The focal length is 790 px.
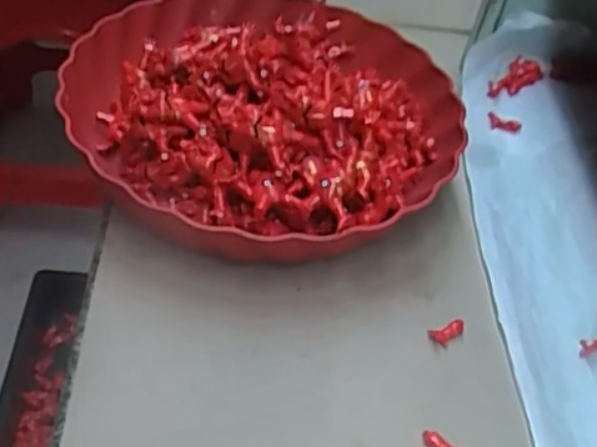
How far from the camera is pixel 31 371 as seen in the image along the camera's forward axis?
1139 mm

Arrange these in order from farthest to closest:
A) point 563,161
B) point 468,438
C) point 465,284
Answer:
point 563,161 → point 465,284 → point 468,438

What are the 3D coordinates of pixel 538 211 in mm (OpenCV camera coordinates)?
(143, -7, 484)

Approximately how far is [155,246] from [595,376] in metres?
0.236

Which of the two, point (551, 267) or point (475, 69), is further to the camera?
point (475, 69)

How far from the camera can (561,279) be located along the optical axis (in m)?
0.446

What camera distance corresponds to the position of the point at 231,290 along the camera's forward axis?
0.425 meters

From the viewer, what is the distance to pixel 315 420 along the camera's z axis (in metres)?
0.375

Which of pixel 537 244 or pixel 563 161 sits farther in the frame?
pixel 563 161

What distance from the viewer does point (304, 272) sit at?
0.441m

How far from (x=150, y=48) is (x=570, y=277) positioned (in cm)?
28.2

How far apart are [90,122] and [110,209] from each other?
0.071m

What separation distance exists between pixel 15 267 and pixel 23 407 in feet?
1.142

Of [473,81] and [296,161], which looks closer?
[296,161]

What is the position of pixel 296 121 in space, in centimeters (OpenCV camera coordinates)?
(-0.1, -5.4, 41.6)

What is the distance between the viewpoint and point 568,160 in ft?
1.689

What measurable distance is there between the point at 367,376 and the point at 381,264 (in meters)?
0.079

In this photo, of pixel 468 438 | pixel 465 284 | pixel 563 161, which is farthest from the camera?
pixel 563 161

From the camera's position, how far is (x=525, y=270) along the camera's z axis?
0.452 metres

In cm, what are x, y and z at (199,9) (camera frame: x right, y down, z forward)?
(-6.9, -15.0, 54.7)

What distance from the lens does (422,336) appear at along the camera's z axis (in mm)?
418

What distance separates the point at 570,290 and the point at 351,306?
11.9cm

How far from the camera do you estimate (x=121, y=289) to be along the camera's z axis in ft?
1.371
